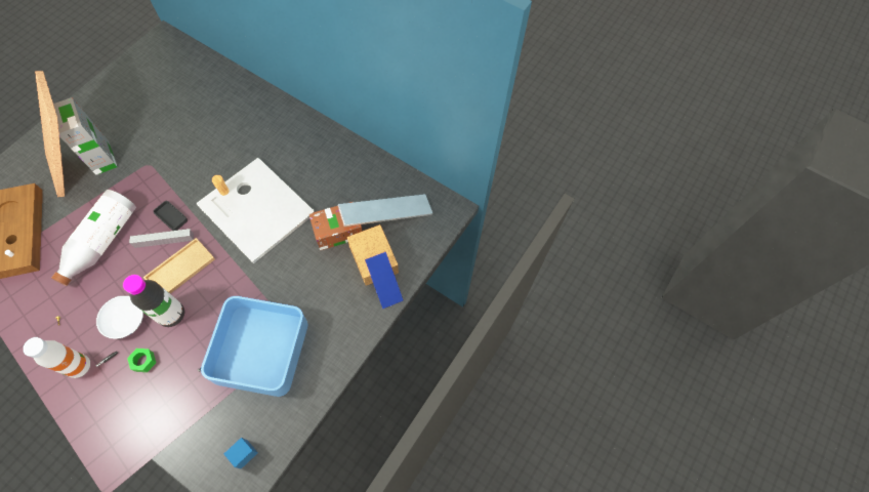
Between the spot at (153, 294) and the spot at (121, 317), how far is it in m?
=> about 0.16m
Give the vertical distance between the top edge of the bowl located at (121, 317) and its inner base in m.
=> about 0.02m
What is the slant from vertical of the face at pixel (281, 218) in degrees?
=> about 90°
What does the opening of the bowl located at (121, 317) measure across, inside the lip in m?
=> about 0.08m
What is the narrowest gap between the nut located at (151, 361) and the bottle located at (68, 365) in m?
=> about 0.08m
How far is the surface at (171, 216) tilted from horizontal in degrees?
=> about 0°
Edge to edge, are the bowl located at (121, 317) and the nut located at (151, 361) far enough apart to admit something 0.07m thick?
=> nope
